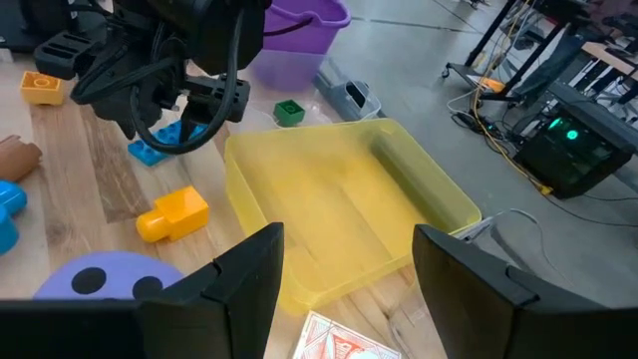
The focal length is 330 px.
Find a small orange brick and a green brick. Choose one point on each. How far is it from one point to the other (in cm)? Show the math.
Small orange brick: at (173, 215), depth ≈ 29.0 cm
Green brick: at (289, 113), depth ≈ 48.0 cm
Difference across the image ≈ 15.7 cm
Depth difference = 48.0 - 29.0 = 19.0 cm
Total distance = sqrt(difference across the image^2 + depth difference^2) = sqrt(15.7^2 + 19.0^2) = 24.6 cm
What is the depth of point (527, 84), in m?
3.040
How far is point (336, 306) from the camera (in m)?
0.314
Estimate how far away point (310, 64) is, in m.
0.505
